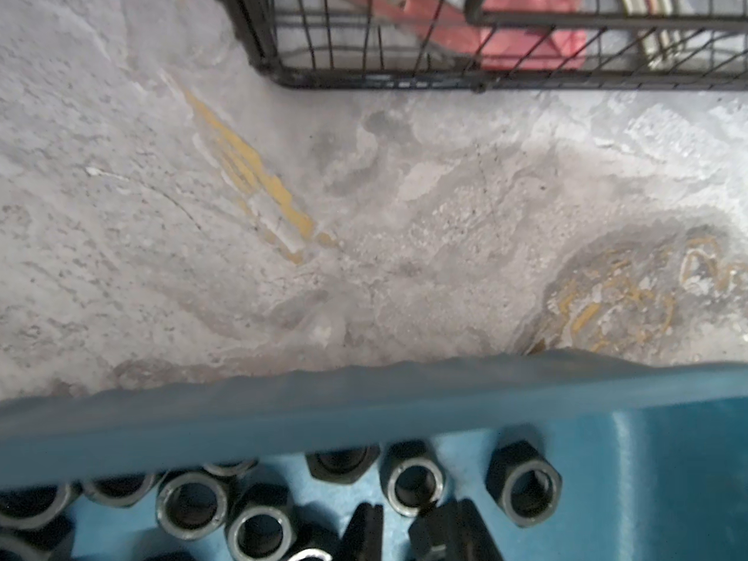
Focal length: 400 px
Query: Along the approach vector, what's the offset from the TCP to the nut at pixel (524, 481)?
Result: Looks like 2.7 cm.
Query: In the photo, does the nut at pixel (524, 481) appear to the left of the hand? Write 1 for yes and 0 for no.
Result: 0
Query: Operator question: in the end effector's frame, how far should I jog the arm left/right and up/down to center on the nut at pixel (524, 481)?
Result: Move 3.6 cm right and 2.3 cm down.
